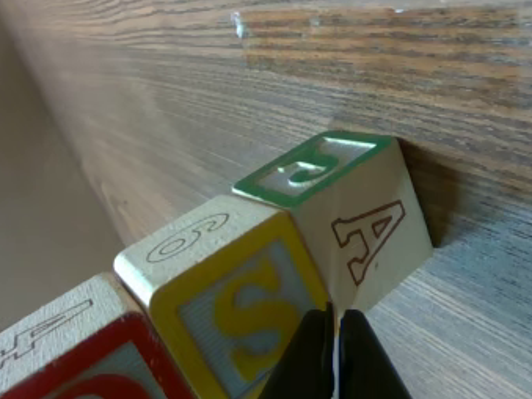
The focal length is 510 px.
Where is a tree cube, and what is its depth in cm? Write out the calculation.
Location: (220, 275)
Endpoints: (166, 342), (306, 252)
Size in the image = sqrt((306 - 166)^2 + (342 - 252)^2) = 166 px
Real size ≈ 2.8 cm
Distance from the camera = focal length * real size / size in the image = 510 * 2.8 / 166 = 8.6 cm
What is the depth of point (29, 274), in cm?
68.9
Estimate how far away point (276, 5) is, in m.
0.12
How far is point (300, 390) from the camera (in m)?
0.06
